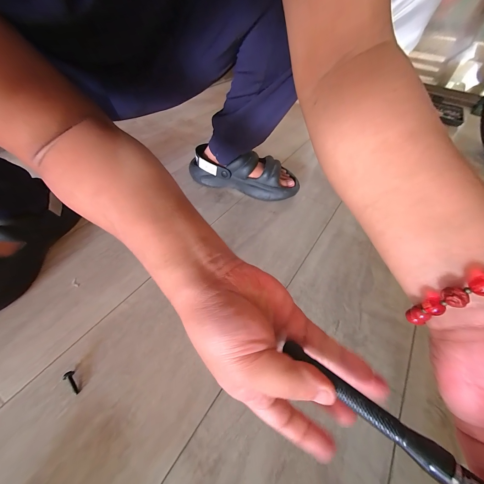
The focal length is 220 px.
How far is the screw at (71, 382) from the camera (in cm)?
27.0
